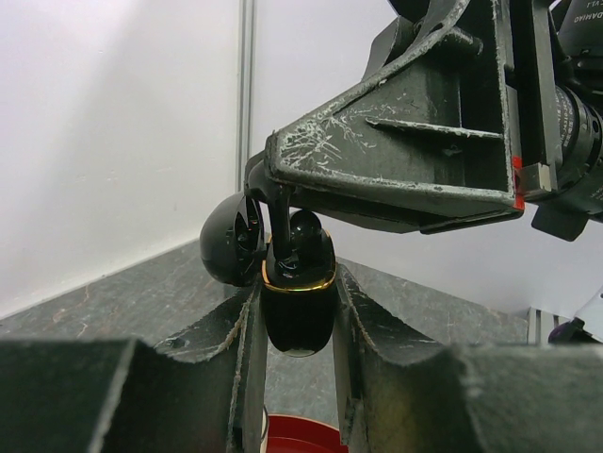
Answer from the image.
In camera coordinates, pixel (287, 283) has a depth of 0.113 m.
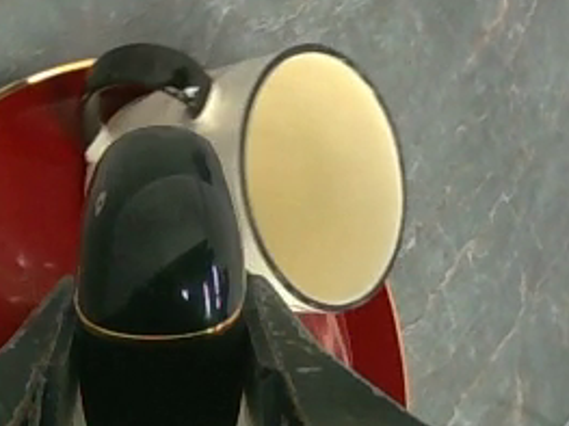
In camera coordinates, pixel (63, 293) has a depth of 0.130 m.
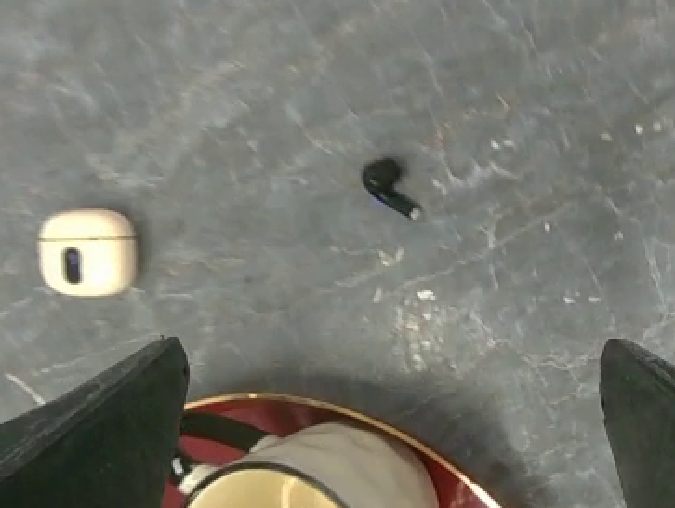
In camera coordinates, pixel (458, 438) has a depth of 0.327 m.
